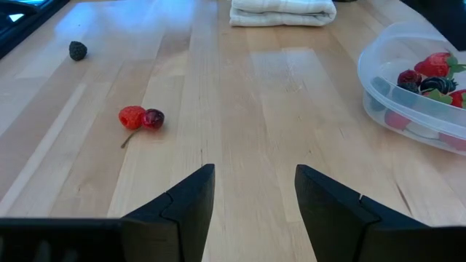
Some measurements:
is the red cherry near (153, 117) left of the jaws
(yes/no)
Yes
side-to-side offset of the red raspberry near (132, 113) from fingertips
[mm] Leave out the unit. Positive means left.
+115
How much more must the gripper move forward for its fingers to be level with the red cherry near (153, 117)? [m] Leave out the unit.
0.131
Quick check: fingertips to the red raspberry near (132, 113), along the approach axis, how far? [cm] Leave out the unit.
13.5
